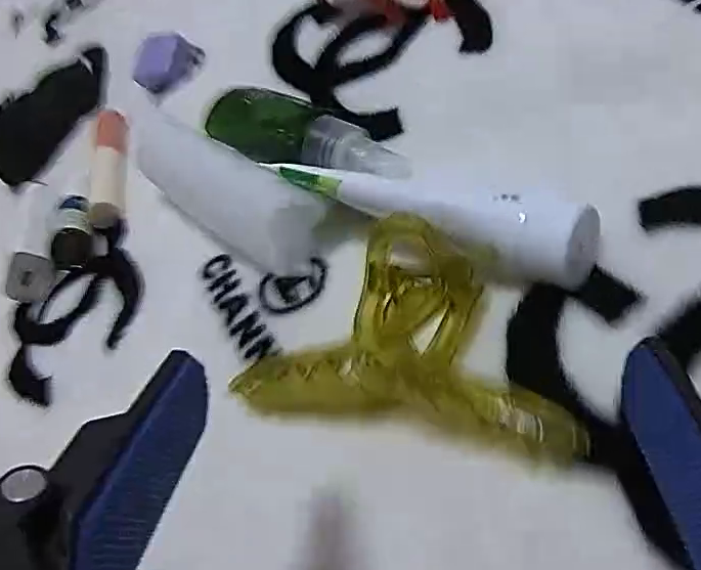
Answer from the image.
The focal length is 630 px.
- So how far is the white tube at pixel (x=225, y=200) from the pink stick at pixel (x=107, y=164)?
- 0.123 metres
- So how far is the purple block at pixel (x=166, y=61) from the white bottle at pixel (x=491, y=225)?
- 0.243 metres
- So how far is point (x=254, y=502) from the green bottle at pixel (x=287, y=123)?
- 0.138 metres
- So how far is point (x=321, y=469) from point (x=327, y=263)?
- 0.070 metres
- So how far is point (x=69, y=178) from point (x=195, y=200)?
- 0.145 metres
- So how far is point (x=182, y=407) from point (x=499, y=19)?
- 0.192 metres
